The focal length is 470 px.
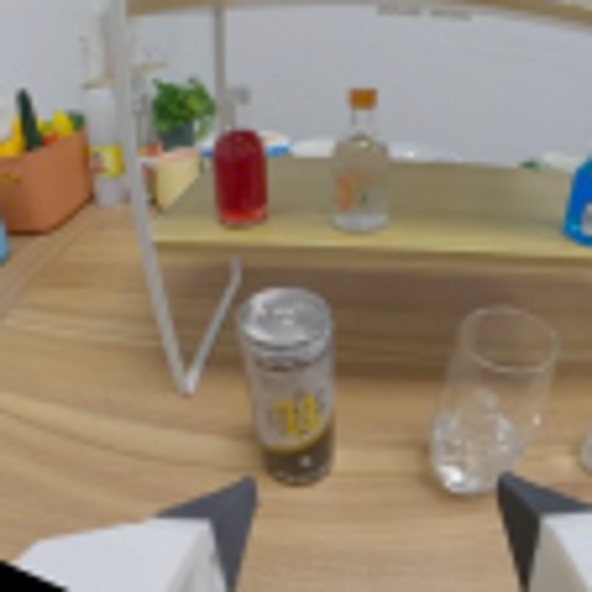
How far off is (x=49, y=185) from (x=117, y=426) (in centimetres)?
49.7

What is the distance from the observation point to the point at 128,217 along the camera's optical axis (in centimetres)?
75.4

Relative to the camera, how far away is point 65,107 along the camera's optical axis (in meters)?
1.196

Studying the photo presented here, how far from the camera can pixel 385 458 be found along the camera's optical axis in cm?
34.2

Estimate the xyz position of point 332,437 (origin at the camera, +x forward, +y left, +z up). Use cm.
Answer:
(31.3, -2.4, -10.0)

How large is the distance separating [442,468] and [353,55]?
1.936 meters

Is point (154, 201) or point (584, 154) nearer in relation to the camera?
point (154, 201)

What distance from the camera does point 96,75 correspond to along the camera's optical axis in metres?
1.312

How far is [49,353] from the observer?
46.2 centimetres

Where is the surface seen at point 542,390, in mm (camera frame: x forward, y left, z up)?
(236, -141, -58)

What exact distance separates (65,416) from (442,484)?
0.335 m

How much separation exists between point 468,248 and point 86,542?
0.277 meters

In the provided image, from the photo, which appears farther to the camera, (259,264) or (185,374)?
(259,264)

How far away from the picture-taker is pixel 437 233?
0.309 metres

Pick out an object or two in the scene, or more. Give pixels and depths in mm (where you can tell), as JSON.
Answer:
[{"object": "silver soda water can", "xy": [290, 385]}, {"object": "two-level wooden shelf", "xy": [437, 2], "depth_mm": 210}, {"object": "red bottle", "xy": [243, 175], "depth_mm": 307}, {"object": "clear bottle", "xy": [364, 165]}, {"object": "empty clear glass", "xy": [489, 400]}, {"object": "wooden table", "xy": [70, 421], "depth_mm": 380}]

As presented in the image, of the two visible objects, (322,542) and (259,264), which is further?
(259,264)

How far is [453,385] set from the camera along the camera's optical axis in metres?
0.259

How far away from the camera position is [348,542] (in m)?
0.283
